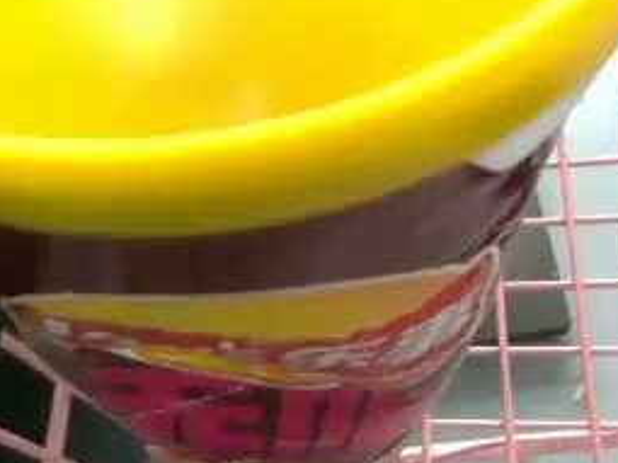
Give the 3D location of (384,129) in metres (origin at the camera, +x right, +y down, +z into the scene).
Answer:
(0.004, -0.006, 0.045)

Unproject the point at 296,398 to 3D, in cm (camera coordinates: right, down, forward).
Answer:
(-0.1, 1.8, 8.4)

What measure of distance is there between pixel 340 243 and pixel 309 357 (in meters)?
0.022

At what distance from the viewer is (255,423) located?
9.1 centimetres

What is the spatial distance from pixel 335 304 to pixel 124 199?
2.4cm

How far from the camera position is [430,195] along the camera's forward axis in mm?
53

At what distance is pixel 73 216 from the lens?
47 mm

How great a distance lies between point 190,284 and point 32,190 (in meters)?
0.016

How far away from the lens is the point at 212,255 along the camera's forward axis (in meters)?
0.053

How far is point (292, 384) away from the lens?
0.079 meters

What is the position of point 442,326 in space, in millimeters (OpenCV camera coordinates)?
(14, 10, 82)

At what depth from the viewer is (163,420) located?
0.302ft

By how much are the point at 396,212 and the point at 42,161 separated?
0.074 ft

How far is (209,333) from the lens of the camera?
0.215 ft

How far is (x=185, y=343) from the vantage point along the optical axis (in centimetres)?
6.8

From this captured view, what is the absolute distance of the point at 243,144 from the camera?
4.4 cm
